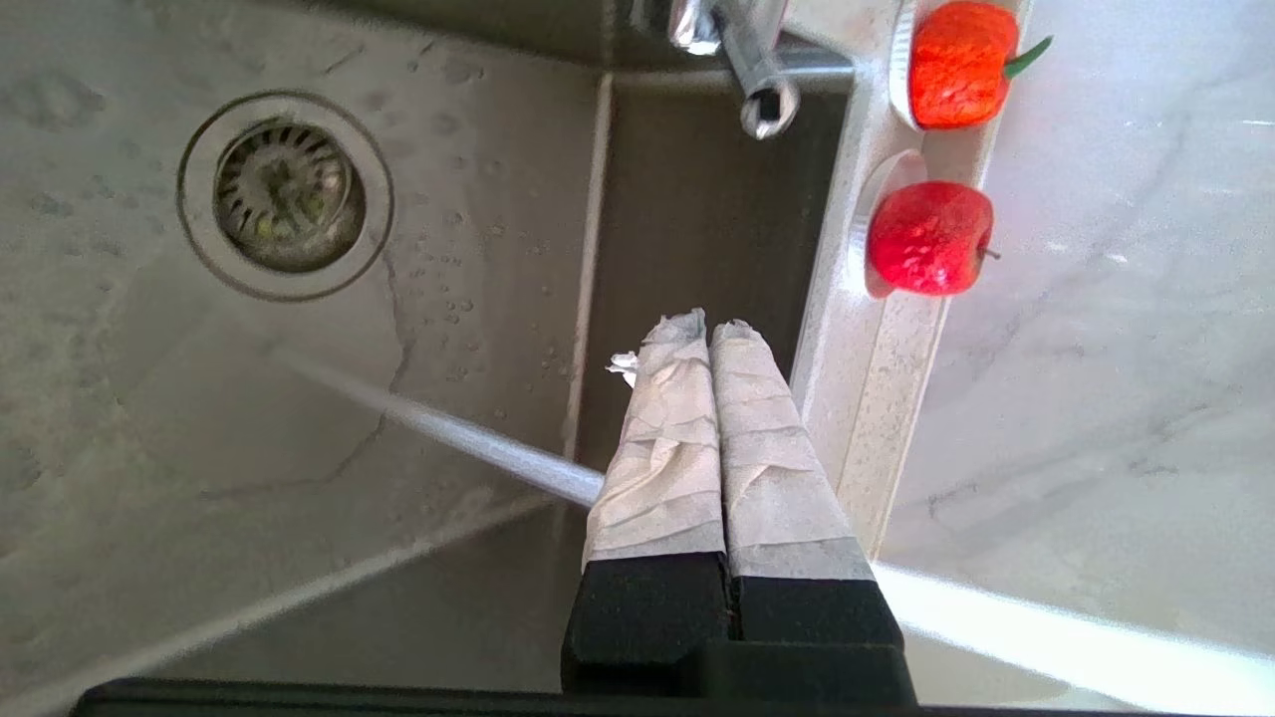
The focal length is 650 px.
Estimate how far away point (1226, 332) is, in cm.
39.9
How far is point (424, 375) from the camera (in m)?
0.431
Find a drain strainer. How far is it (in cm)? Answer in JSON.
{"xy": [285, 195], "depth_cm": 34.9}
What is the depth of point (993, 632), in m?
0.515
